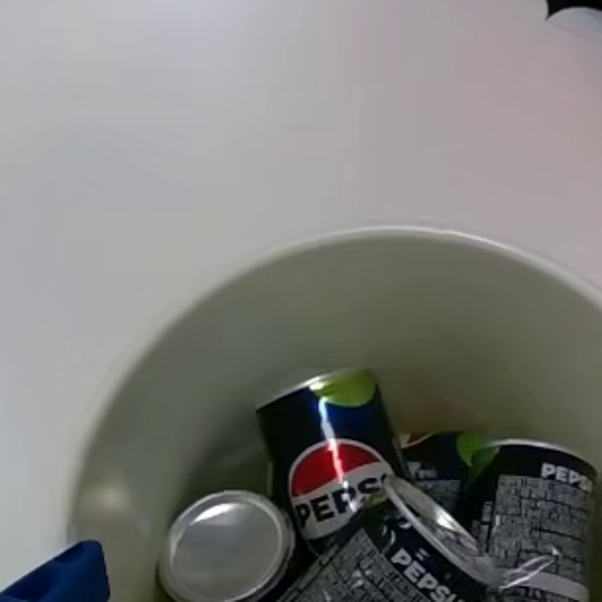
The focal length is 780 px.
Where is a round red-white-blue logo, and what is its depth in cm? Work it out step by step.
Location: (325, 486)
Opposite edges: (296, 518), (364, 445)
Size in pixels = √((364 - 296)² + (518 - 445)²) = 100 px
Physical size ≈ 3.9 cm
Depth = focal length × physical size / size in pixels = 780 × 3.9 / 100 = 30.4 cm
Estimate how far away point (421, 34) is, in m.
0.624
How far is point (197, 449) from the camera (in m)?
0.304
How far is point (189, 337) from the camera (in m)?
0.261
